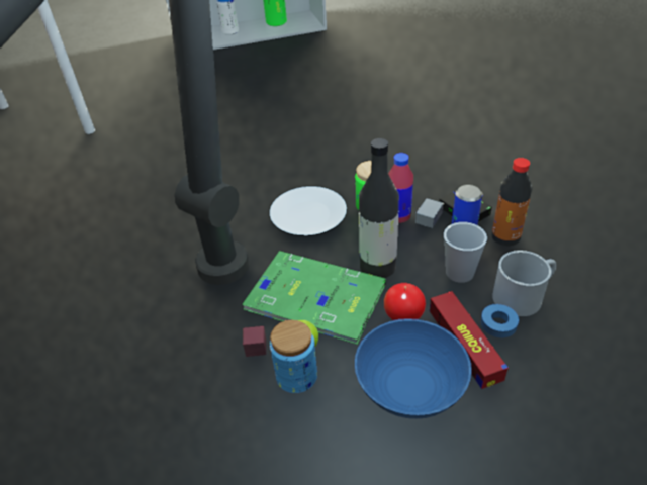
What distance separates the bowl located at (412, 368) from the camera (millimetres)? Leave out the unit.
1000

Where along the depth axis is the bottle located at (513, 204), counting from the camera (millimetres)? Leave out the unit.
1149

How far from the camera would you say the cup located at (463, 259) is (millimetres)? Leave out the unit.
1096

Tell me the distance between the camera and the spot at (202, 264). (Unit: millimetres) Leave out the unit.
1181

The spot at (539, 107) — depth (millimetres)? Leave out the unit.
1641

